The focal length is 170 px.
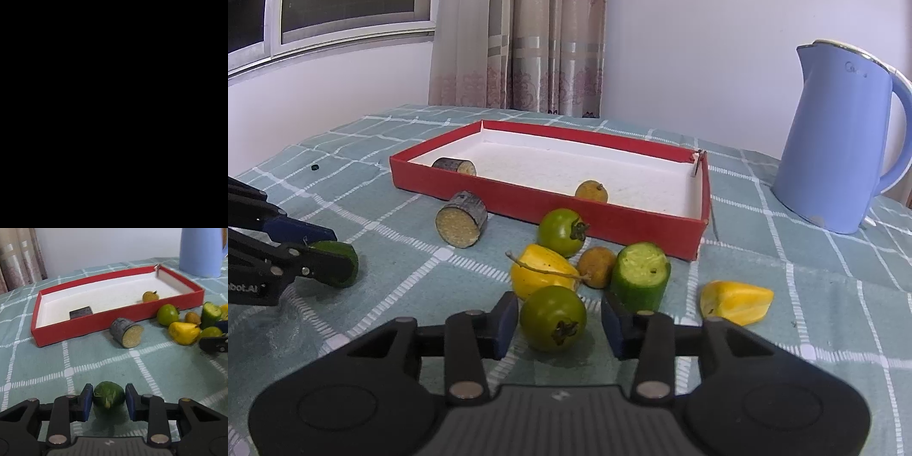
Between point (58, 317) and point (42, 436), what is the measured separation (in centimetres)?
23.7

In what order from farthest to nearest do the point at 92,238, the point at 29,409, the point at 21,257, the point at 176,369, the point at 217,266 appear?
the point at 92,238
the point at 21,257
the point at 217,266
the point at 176,369
the point at 29,409

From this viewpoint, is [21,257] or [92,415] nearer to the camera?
[92,415]

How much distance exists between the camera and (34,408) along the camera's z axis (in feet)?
0.268

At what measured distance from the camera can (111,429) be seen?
0.489 feet

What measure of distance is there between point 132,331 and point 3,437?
0.195 m

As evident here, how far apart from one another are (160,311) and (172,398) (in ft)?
0.467

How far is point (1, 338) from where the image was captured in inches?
11.63

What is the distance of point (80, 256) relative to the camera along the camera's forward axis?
3.801 feet

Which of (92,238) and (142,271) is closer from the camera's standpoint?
(142,271)

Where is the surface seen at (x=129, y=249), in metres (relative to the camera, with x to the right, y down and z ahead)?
(0.117, -0.678, 1.152)

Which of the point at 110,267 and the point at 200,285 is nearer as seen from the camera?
the point at 200,285

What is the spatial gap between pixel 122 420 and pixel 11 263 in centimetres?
91.4

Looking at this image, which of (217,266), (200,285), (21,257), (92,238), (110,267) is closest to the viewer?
(200,285)

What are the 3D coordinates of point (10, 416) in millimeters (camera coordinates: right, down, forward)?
(-55, 40, 75)

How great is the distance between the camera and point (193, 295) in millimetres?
285

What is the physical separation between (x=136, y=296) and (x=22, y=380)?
0.905 feet

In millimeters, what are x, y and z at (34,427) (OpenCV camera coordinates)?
(-41, 44, 75)

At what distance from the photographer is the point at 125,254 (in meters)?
1.174

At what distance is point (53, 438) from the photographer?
5.8 cm

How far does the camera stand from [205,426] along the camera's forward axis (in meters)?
0.063

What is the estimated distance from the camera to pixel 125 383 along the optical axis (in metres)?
0.195

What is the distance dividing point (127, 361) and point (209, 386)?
0.352 ft
